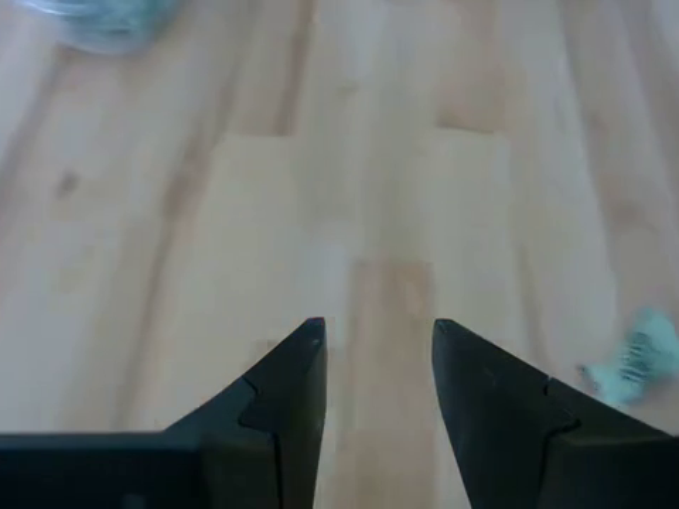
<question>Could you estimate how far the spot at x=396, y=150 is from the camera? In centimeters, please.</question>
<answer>27.4</answer>
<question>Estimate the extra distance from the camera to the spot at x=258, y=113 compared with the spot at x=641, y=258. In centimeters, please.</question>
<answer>5.4</answer>
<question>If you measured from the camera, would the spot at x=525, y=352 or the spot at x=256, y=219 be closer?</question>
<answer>spot at x=525, y=352</answer>
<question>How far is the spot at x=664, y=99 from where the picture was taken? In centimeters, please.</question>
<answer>28.9</answer>
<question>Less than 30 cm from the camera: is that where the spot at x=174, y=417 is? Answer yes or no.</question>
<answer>yes</answer>
